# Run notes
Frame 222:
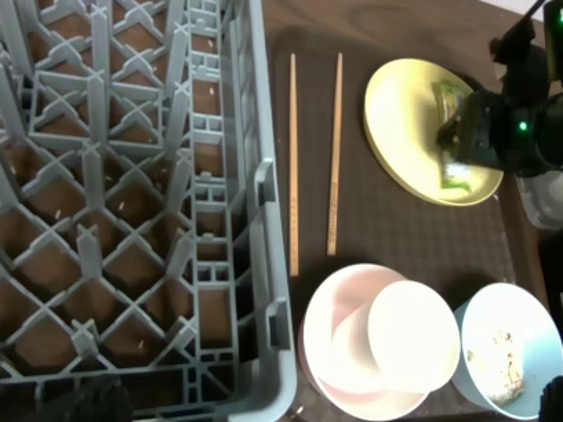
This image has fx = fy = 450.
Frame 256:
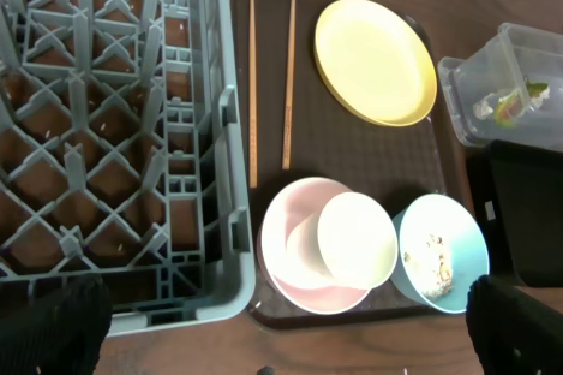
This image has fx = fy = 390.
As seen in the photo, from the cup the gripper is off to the left.
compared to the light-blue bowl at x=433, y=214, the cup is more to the left in this shot.
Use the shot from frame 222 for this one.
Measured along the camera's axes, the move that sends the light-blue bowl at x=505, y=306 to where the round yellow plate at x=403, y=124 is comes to 9.1 cm to the left, 19.4 cm up and 5.8 cm forward.
